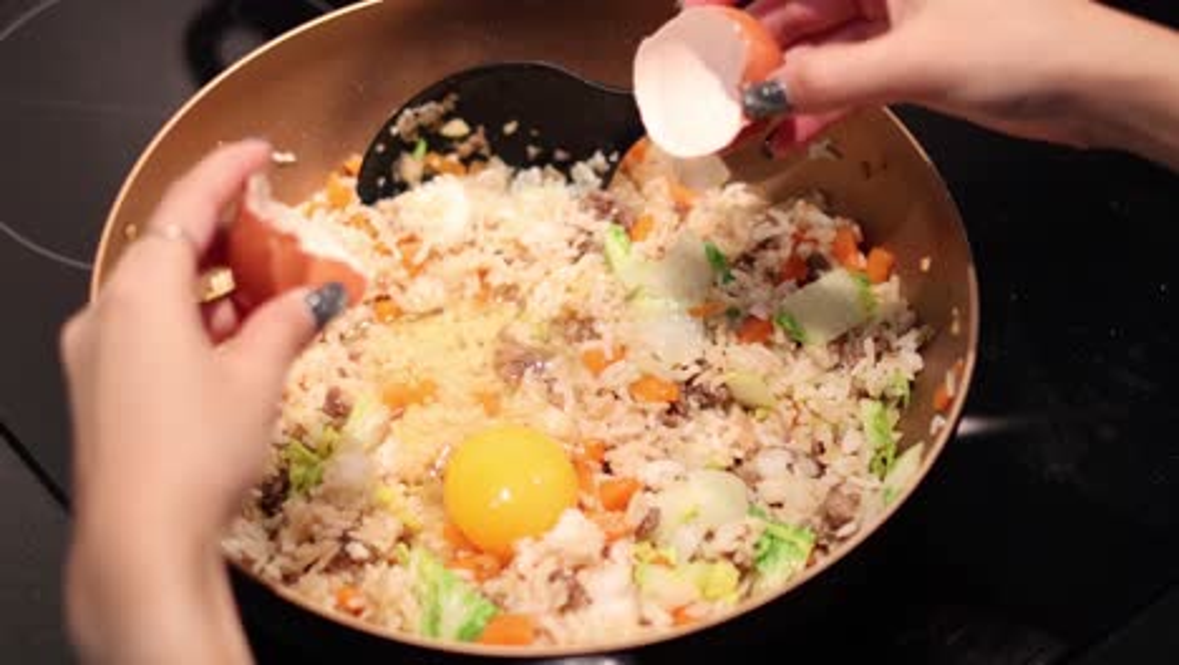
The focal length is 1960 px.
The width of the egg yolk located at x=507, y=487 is 1.6in.
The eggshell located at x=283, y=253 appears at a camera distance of 20.8in.
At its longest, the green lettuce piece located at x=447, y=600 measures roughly 1.3in.
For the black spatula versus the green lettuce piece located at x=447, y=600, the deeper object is the black spatula.
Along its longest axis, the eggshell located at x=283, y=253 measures 1.6in.
